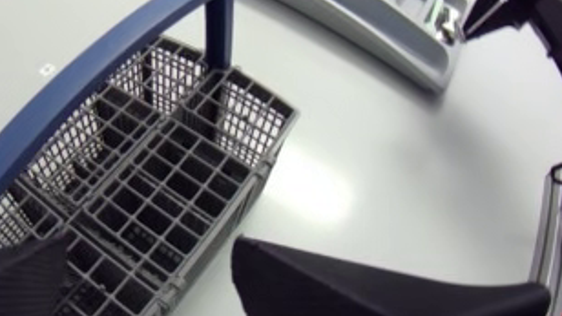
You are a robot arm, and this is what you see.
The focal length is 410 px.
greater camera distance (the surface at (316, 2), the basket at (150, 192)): The surface at (316, 2)
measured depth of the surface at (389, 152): 46.2cm
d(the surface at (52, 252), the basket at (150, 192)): 17.0cm
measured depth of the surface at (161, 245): 22.8cm
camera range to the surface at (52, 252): 8.4cm
